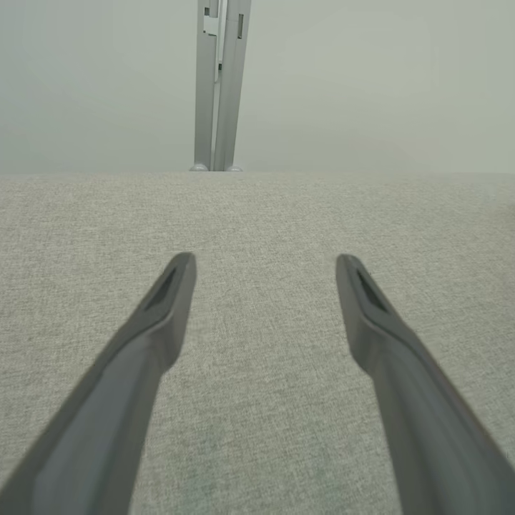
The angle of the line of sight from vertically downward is 51 degrees.
